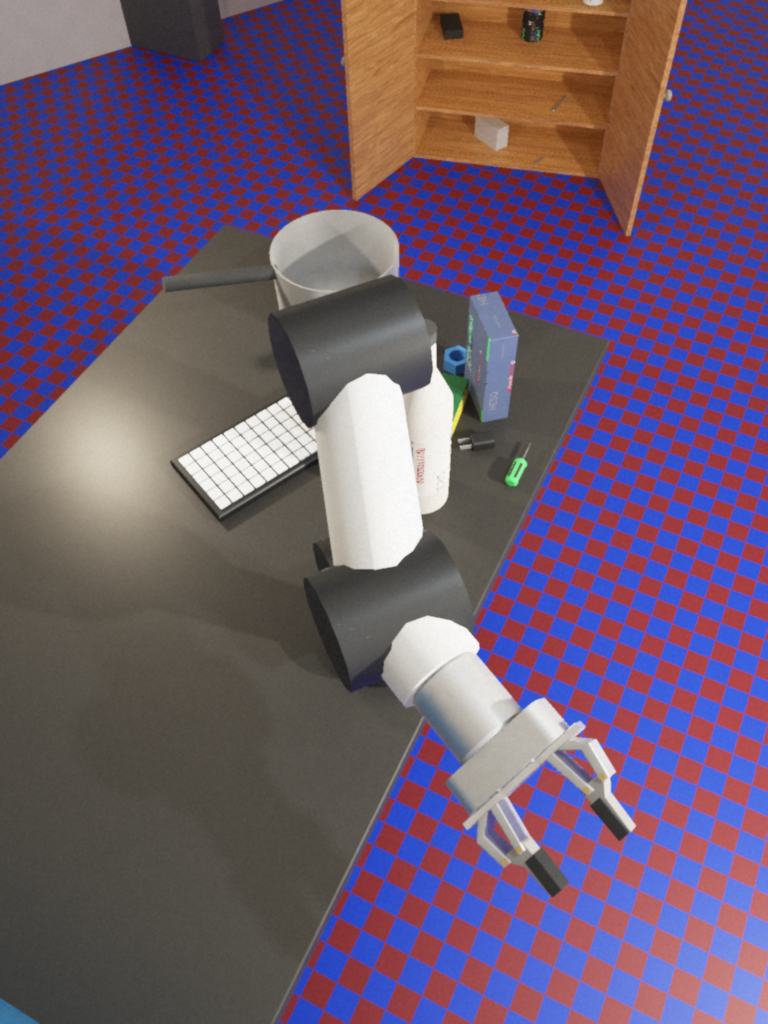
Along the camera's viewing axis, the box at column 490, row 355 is 1.19m out.
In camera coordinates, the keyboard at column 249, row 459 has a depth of 1.24m.
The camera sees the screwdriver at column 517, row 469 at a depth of 1.22m.
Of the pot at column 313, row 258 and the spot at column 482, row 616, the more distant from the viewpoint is the spot at column 482, row 616.
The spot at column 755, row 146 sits 2.74m from the camera.
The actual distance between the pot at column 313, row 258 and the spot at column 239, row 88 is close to 1.88m.
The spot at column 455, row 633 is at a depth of 0.67m.
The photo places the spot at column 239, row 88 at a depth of 3.01m.
